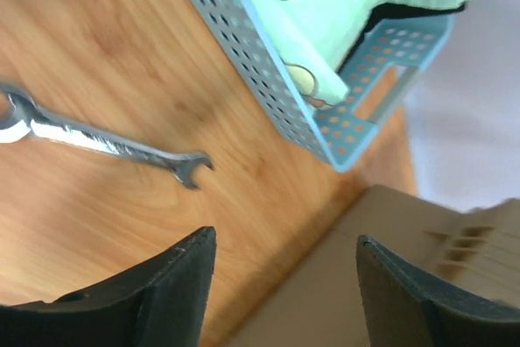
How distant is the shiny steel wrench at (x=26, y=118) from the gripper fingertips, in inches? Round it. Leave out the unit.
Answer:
7
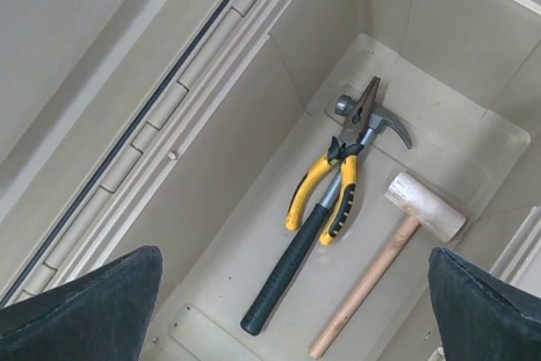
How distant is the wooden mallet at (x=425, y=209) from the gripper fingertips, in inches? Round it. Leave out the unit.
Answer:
11
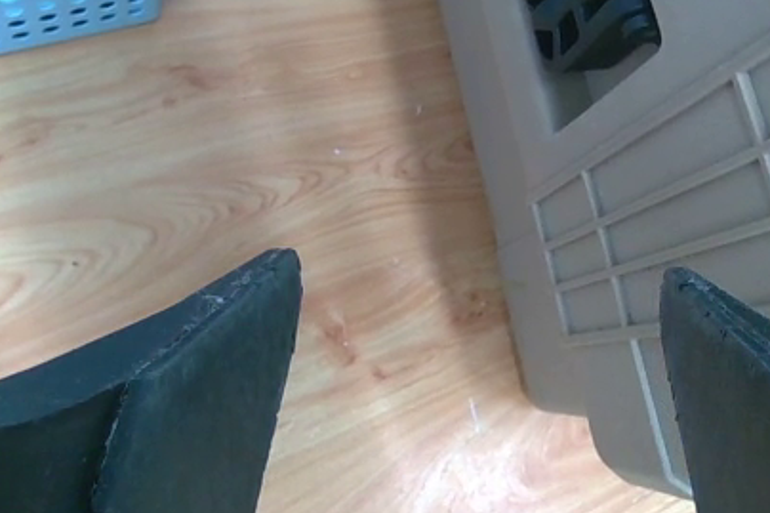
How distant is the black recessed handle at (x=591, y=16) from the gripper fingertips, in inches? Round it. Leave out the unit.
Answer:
4
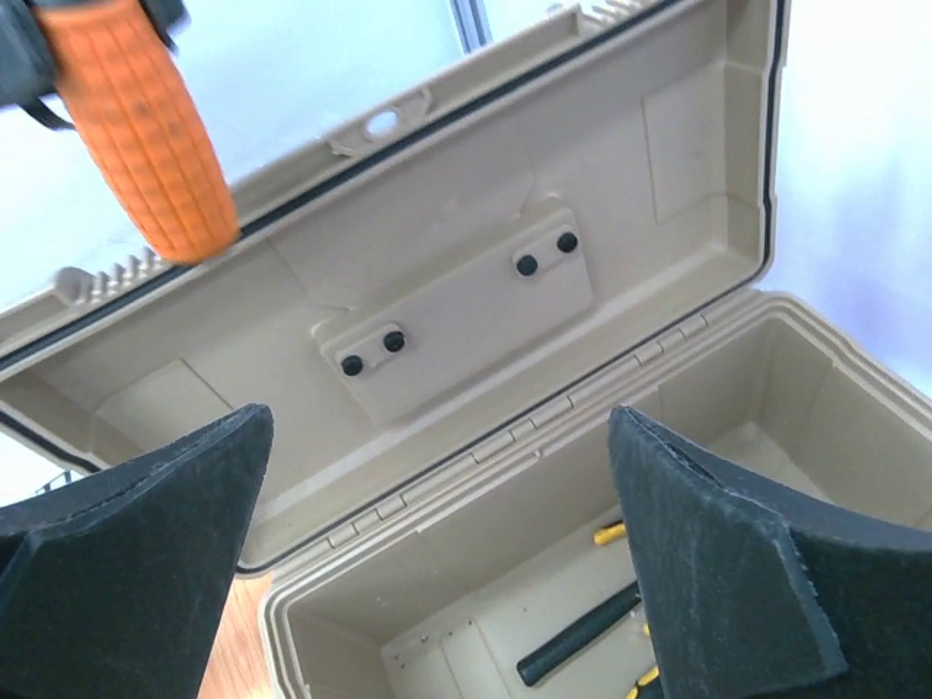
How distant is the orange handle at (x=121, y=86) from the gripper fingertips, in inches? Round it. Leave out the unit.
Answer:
4
